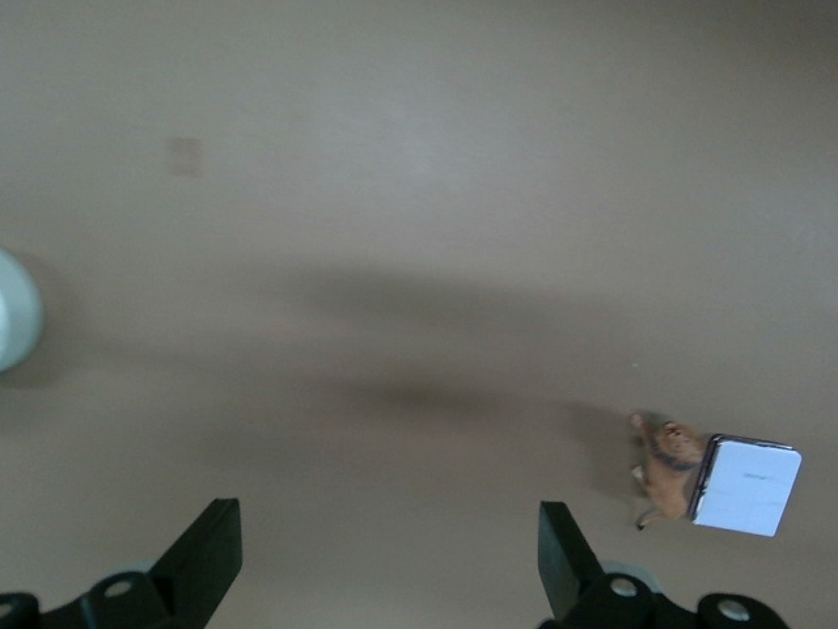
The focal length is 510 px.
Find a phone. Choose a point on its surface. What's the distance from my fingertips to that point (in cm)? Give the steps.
Where the fingertips would meet: pixel (391, 512), depth ~ 16.4 cm
Phone: pixel (744, 486), depth ~ 44.3 cm
Forward = object depth - fingertip depth = 44.3 - 16.4 = 27.9 cm
Right of the fingertips ~ 29.3 cm
Down from the fingertips ~ 8.4 cm
Distance = sqrt(forward**2 + right**2 + down**2) = sqrt(27.9**2 + 29.3**2 + 8.4**2) = 41.3 cm
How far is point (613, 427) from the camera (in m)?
0.443
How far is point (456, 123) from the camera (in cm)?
38.7
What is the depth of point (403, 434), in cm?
44.1
